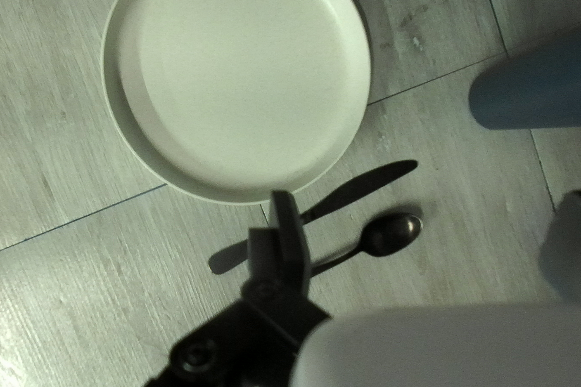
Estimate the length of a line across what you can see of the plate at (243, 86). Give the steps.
Real size ≈ 24.7 cm
Opposite edges: (106, 96), (368, 96)
Size in pixels = 368 - 106 = 262 px
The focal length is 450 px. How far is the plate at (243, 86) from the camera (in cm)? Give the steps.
Depth = focal length × real size / size in pixels = 450 × 24.7 / 262 = 42.4 cm
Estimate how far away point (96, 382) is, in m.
0.432
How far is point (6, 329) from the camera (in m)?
0.417
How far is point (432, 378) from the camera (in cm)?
7.2
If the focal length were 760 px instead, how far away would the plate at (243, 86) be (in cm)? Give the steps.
Depth = focal length × real size / size in pixels = 760 × 24.7 / 262 = 71.6 cm
